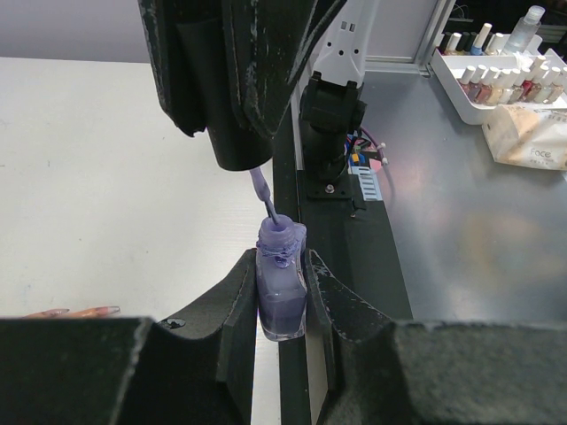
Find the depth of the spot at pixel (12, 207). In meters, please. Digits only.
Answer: 0.476
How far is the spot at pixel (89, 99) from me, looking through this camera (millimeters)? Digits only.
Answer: 618
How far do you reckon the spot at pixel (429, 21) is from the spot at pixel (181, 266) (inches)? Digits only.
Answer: 26.8
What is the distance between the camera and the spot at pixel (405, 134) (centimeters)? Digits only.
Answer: 62.5
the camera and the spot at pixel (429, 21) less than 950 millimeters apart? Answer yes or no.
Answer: Yes
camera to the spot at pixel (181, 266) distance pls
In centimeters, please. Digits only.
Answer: 44.6
